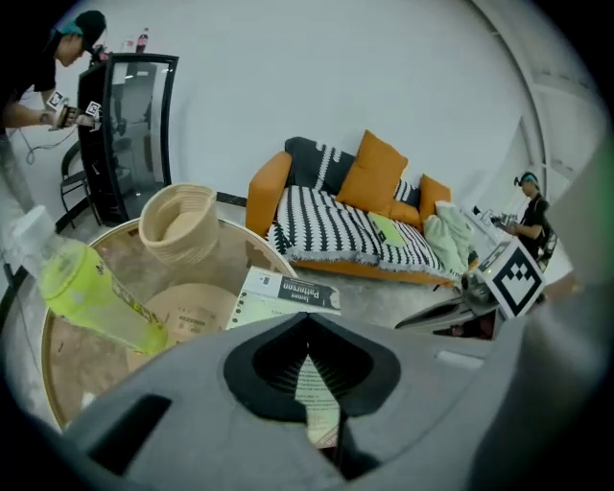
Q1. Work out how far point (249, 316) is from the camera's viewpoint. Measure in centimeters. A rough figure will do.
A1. About 18 centimeters.

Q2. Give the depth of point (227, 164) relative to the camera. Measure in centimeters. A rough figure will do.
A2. I'd estimate 94 centimeters.

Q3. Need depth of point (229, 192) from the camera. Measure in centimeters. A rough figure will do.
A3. 108 centimeters from the camera.

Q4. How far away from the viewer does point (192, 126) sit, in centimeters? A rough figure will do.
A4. About 71 centimeters.

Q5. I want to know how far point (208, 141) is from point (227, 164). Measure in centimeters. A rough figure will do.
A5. approx 23 centimeters

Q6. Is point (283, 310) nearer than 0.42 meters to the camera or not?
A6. yes

